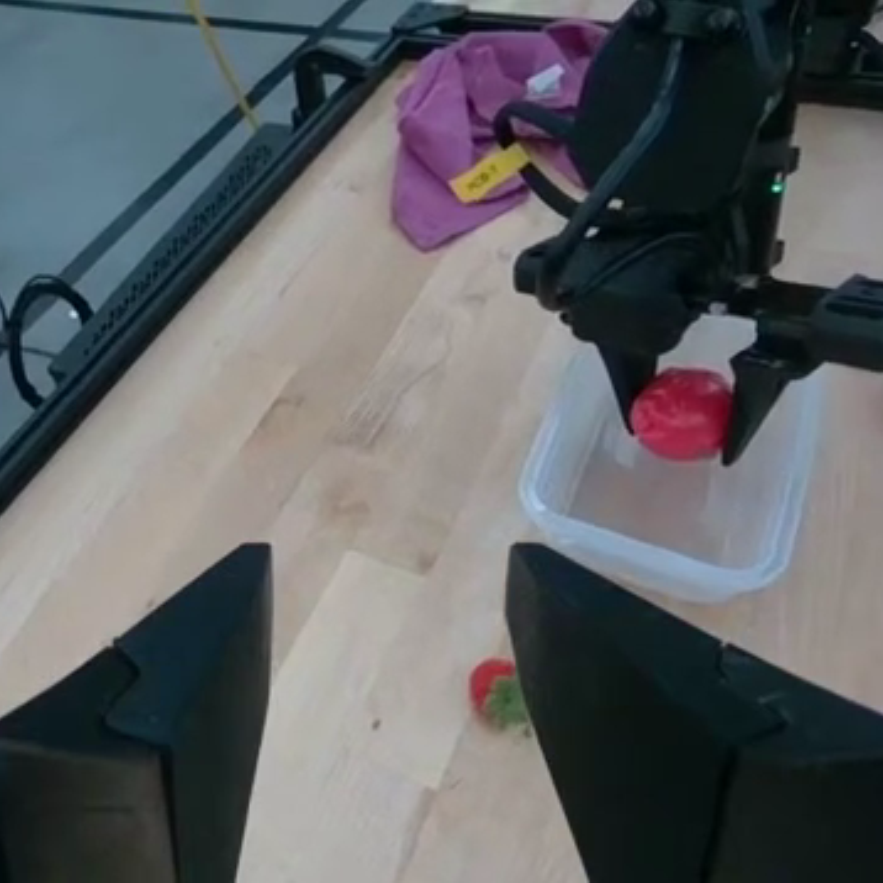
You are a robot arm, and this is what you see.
- which side of the image does the box located at 691,526 need to move toward to line up with the gripper?
- left
- gripper too close to the red fruit located at 684,410. which way should it move sideways, left or right?
- left
